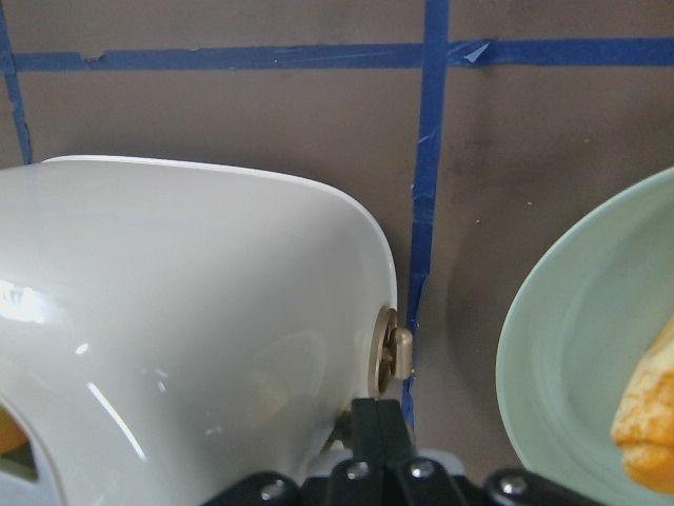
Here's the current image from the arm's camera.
What distance is the round beige knob @ (389, 353) from the camera at? [centimetres]
20.9 cm
Find the distance between the surface at (404, 458) and the camera. [centimetres]
11.9 cm
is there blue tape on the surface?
yes, there are strips of blue tape on it.
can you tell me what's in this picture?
a shiny white container with a tan knob sits next to a pale green bowl holding an orange-brown item, on a brown surface marked with blue tape, with a black gripper at the bottom edge.
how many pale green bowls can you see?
there's one pale green bowl.
